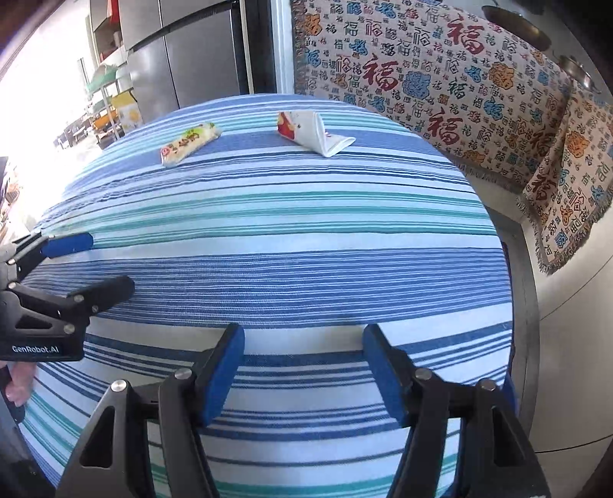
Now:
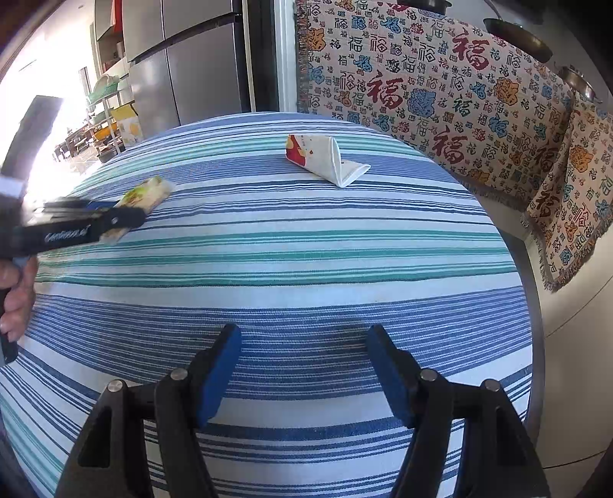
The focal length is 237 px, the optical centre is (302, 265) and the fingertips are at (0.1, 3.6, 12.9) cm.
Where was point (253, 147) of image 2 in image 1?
[248, 125]
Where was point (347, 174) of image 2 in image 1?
[332, 145]
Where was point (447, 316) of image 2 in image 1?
[420, 265]
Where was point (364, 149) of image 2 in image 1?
[353, 126]
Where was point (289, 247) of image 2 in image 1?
[276, 205]
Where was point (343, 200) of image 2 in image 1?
[328, 167]
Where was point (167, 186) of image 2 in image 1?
[167, 162]
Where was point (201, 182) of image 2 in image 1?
[198, 156]
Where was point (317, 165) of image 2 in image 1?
[305, 137]
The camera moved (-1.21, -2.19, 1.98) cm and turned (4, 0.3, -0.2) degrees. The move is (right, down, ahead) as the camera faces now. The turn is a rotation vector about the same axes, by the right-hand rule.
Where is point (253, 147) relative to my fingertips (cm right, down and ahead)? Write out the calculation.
Match in image 1: (248, 125)
Lens distortion: too large to triangulate
Depth ≈ 27.6 cm
Right of the camera ≈ -6.3 cm
Down from the camera ≈ -15.3 cm
Offset = (right, down, depth) - fingertips = (-6.3, -15.3, 27.6) - (0.1, 3.6, 12.9) = (-6.4, -18.9, 14.7) cm
Would closing now pinch that exact spot? no
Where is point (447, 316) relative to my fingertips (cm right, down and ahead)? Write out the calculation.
Match in image 1: (420, 265)
Lens distortion: too large to triangulate
Depth ≈ 12.7 cm
Right of the camera ≈ 9.2 cm
Down from the camera ≈ 3.3 cm
Offset = (right, down, depth) - fingertips = (9.2, 3.3, 12.7) - (0.1, 3.6, 12.9) = (9.1, -0.3, -0.2) cm
Would closing now pinch that exact spot? no
